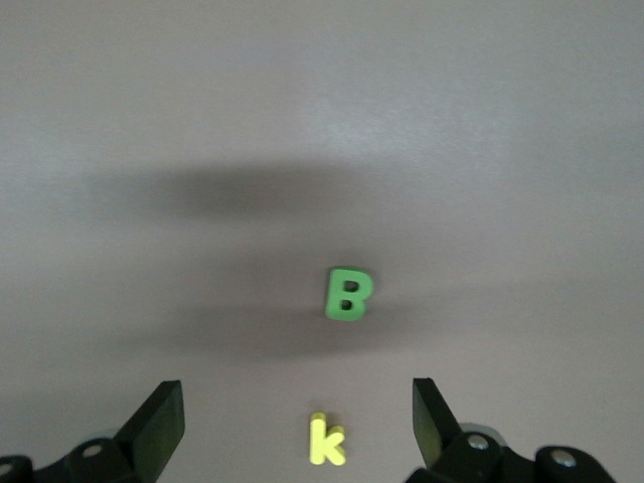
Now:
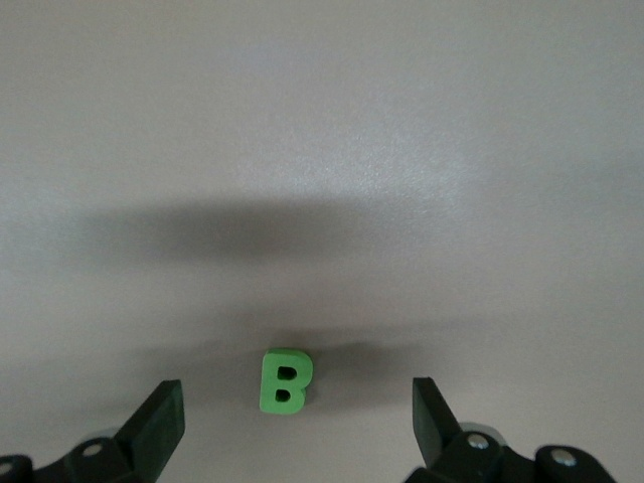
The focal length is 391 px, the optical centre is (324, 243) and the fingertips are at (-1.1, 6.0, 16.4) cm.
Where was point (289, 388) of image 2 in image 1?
[352, 299]
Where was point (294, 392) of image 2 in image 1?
[355, 303]
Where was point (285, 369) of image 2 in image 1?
[350, 282]
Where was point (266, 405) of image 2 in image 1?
[331, 312]
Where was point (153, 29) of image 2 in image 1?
out of view
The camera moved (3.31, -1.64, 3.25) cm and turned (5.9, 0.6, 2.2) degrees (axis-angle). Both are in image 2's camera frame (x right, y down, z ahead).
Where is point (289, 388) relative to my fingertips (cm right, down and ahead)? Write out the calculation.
In image 1: (352, 299)
Lens distortion: small
With the camera's turn undone = (352, 299) rotated by (-5.9, -0.6, -2.2) degrees = (351, 340)
Disparity in x = 351 - 289 = 62 px
Pixels from centre = 351 - 324 = 27 px
Depth = (focal length · move right - pixels from centre · move ahead) / disparity = (391 · 3.31 - 27 · 3.25) / 62 = (1294.21 - 87.75) / 62 = 1206.46 / 62 = 19.5 cm
Right of the camera = (x - centre x) · depth / focal length = (289 - 324) · 19.5 / 391 = -1.7 cm
Down from the camera = (y - centre y) · depth / focal length = (388 - 243) · 19.5 / 391 = 7.2 cm
Offset = (right, down, depth) - fingertips = (-1.7, 7.2, 19.5) - (-1.1, 6.0, 16.4) = (-0.6, 1.2, 3.1) cm
Between the fingers? no
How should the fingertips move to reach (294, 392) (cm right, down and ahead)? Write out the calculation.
In image 1: (355, 303)
Lens distortion: small
With the camera's turn undone = (355, 303) rotated by (-5.9, -0.6, -2.2) degrees = (355, 344)
Disparity in x = 355 - 294 = 61 px
Pixels from centre = 355 - 324 = 31 px
Depth = (focal length · move right - pixels from centre · move ahead) / disparity = (391 · 3.31 - 31 · 3.25) / 61 = (1294.21 - 100.75) / 61 = 1193.46 / 61 = 19.6 cm
Right of the camera = (x - centre x) · depth / focal length = (294 - 324) · 19.6 / 391 = -1.5 cm
Down from the camera = (y - centre y) · depth / focal length = (392 - 243) · 19.6 / 391 = 7.5 cm
Offset = (right, down, depth) - fingertips = (-1.5, 7.5, 19.6) - (-1.1, 6.0, 16.4) = (-0.4, 1.5, 3.2) cm
Between the fingers? no
